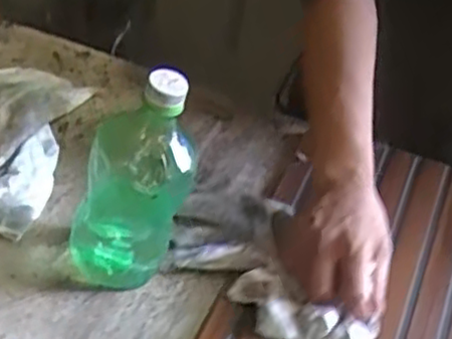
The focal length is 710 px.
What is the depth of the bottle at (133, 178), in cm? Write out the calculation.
Edge pixels: (167, 67), (111, 289)
Actual span ≈ 18.8 cm
Span in the image = √((167 − 111)² + (289 − 67)²) = 229 px
Depth = focal length × actual span / span in the image = 710 × 18.8 / 229 = 58.3 cm
